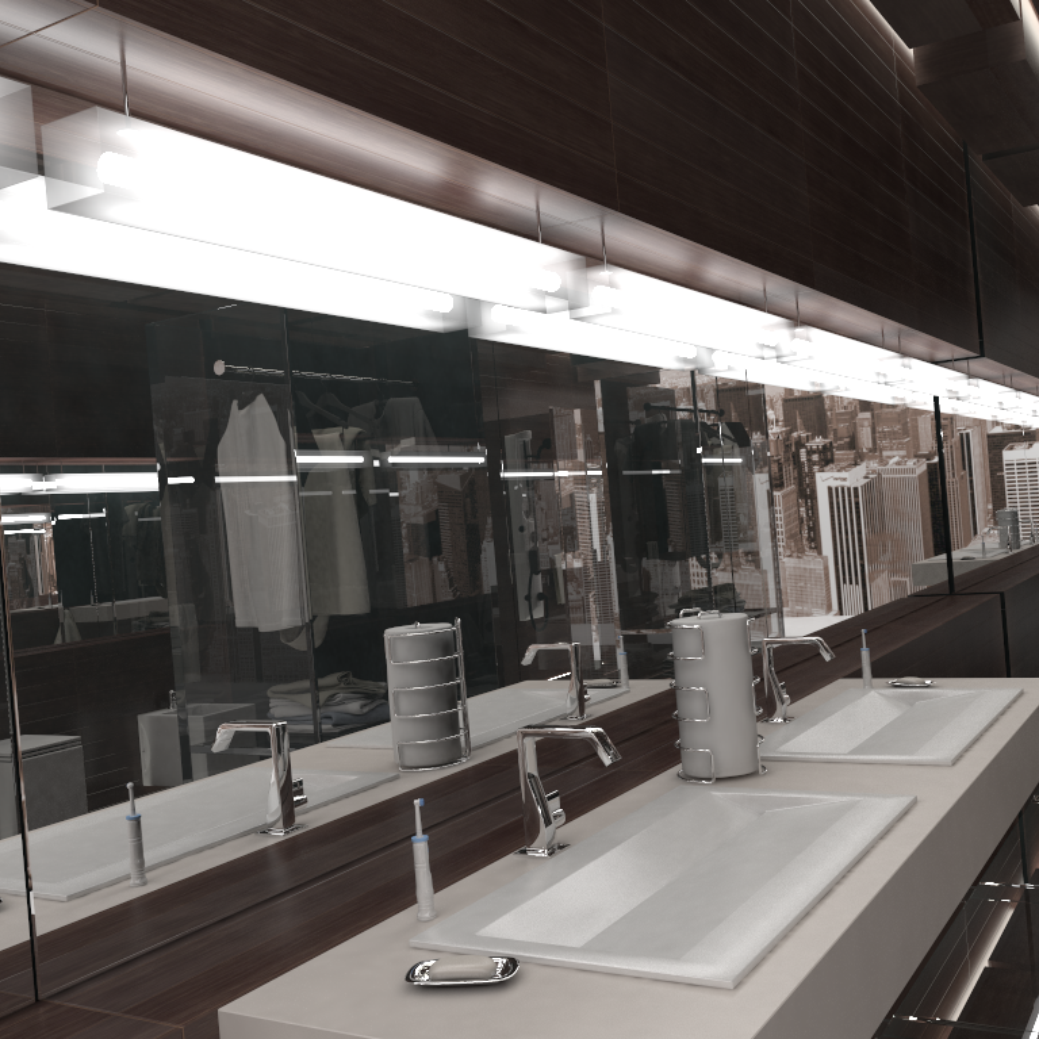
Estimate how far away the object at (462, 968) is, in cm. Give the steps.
Endpoints: (406, 973), (518, 967)
Physical size ≈ 10.6 cm
Apparent size = √((518 - 406)² + (973 - 967)²) = 112 px
Focal length ≈ 1200 px
Distance from the camera = focal length × physical size / apparent size = 1200 × 10.6 / 112 = 113.6 cm
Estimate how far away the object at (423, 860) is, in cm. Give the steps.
Endpoints: (418, 798), (427, 921)
Physical size ≈ 13.5 cm
Apparent size = √((427 - 418)² + (921 - 798)²) = 123 px
Distance from the camera = focal length × physical size / apparent size = 1200 × 13.5 / 123 = 131.7 cm
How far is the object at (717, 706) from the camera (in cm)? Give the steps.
Endpoints: (711, 611), (722, 778)
Physical size ≈ 26.9 cm
Apparent size = √((722 - 711)² + (778 - 611)²) = 167 px
Distance from the camera = focal length × physical size / apparent size = 1200 × 26.9 / 167 = 193.3 cm
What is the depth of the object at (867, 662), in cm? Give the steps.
Endpoints: (863, 628), (867, 688)
Physical size ≈ 13.0 cm
Apparent size = √((867 - 863)² + (688 - 628)²) = 60 px
Distance from the camera = focal length × physical size / apparent size = 1200 × 13.0 / 60 = 260.0 cm
